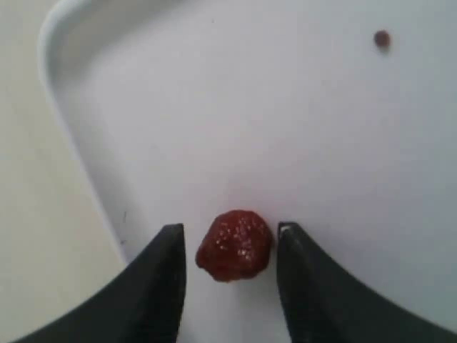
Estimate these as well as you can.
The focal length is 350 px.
Q: Where in the image do you see the flat white rectangular tray, and how far from the camera (in millimeters)?
A: (178, 107), 130 mm
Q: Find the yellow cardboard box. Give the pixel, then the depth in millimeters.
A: I don't see a yellow cardboard box.
